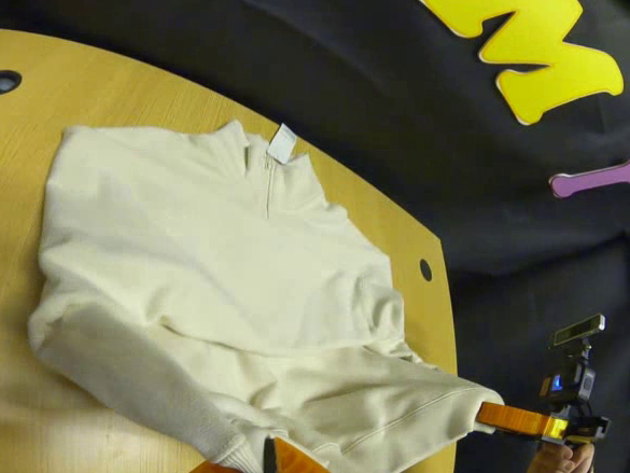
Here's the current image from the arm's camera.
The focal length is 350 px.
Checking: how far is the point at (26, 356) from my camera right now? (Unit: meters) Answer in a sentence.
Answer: From the lens, the point at (26, 356) is about 0.17 m away.
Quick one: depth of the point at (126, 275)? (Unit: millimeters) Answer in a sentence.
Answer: From the viewpoint of this photo, the point at (126, 275) is 239 mm away.
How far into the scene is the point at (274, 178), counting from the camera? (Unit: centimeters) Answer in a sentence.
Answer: The point at (274, 178) lies at roughly 47 cm from the camera.
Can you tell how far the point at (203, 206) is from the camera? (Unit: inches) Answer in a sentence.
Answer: The range from the camera to the point at (203, 206) is 13 in.
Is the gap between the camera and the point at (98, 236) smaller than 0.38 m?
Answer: Yep.
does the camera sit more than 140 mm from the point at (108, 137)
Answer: Yep.
